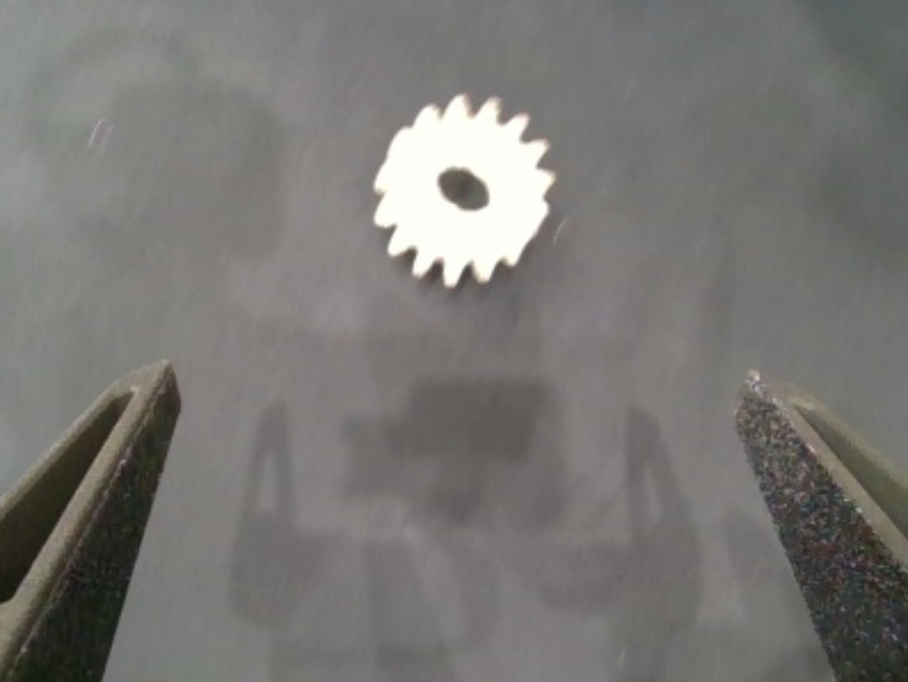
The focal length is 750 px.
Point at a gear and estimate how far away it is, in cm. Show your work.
Pixel: (465, 184)
Opposite edges: (413, 273), (500, 125)
Size in the image = √((500 - 413)² + (273 - 125)²) = 172 px
Real size ≈ 4.3 cm
Distance from the camera = focal length · real size / size in the image = 750 · 4.3 / 172 = 18.8 cm
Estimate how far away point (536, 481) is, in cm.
20.8
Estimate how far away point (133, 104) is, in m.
0.20
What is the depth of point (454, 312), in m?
0.21
